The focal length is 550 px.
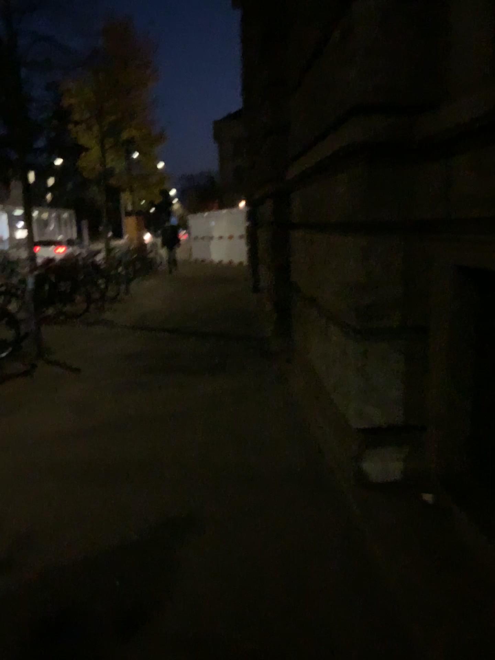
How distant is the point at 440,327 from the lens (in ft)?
8.37

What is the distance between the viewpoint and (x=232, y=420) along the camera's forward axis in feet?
12.7

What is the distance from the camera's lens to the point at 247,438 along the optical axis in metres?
3.53

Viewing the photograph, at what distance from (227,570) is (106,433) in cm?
180

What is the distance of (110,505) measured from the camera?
276cm

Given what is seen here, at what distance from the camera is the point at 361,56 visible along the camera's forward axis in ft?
8.11

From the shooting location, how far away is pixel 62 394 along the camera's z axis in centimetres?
473

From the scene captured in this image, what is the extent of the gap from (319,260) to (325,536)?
1.51 m

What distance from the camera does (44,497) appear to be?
290 cm

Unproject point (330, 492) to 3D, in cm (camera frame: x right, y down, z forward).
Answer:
(41, 84, 274)

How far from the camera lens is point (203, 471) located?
121 inches

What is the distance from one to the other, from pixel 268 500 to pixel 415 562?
808 mm

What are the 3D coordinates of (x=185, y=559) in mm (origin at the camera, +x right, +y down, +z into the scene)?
(-251, 976, 2281)

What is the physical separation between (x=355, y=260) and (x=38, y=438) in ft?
8.06

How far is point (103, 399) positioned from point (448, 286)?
301 centimetres

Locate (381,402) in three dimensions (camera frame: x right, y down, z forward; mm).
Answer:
(666, 392, 2727)

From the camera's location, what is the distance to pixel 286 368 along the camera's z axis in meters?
4.92
